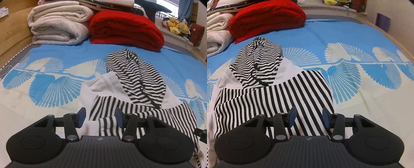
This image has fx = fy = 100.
<question>From the folded white blanket near x=58, y=27, how far is the folded red blanket near x=125, y=28? Answer in a sentence.</question>
<answer>That's roughly 475 mm.</answer>
<question>How far away from the viewer does the striped sleeve near x=109, y=126 sit? Tell me briefly.</question>
<answer>Approximately 224 mm.</answer>
<question>Is it the folded white blanket near x=58, y=27 or the point at x=131, y=153 that's farther from the camera? Tell me briefly.</question>
<answer>The folded white blanket near x=58, y=27, by depth.</answer>
